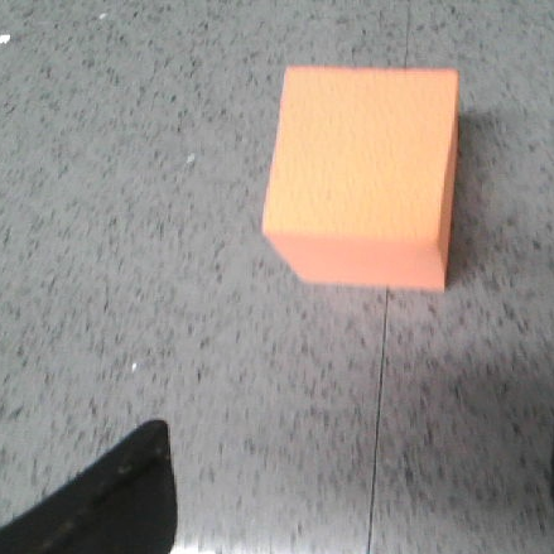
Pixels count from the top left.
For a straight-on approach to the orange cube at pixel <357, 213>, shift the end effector 0.002 m left and 0.022 m up.
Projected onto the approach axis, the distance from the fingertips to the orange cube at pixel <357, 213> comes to 0.100 m.
